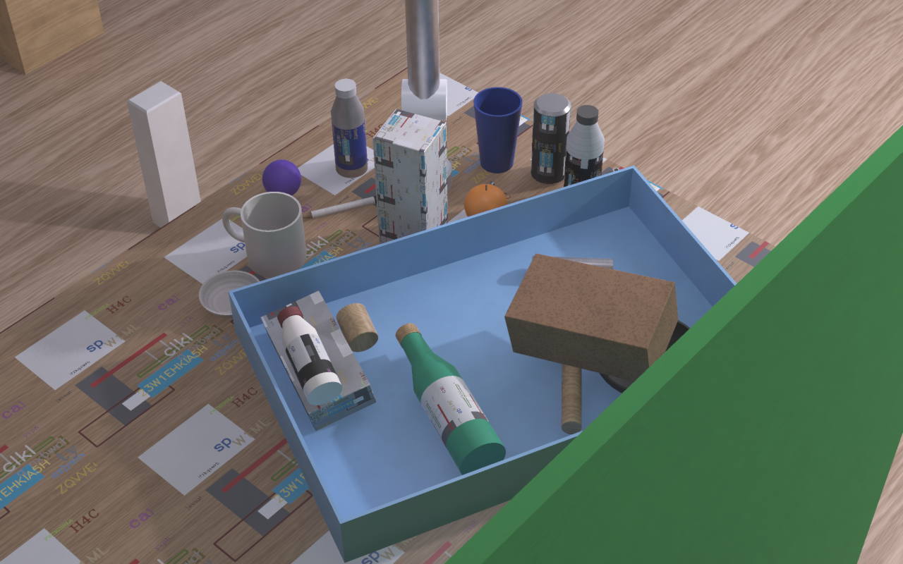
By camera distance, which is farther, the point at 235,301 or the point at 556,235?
the point at 556,235

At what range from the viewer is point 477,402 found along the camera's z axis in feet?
5.436

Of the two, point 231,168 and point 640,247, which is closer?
point 640,247

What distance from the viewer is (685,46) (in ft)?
12.705

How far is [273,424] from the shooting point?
1.694 metres

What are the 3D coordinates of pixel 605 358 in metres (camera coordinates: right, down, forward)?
(0.188, 0.093, 1.664)

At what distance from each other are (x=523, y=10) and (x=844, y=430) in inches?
100.82

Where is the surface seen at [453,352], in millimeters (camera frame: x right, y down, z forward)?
(2, 92, 1774)

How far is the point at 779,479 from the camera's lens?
152.6cm

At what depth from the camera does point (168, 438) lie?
168.0cm

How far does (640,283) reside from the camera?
167.7 centimetres

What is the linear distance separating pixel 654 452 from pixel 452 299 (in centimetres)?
73.3

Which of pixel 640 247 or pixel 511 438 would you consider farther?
pixel 640 247

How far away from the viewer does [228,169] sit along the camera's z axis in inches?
137.81

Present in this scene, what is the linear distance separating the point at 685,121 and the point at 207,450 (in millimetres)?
2257

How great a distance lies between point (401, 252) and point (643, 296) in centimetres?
35.3

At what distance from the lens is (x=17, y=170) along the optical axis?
350.6 cm
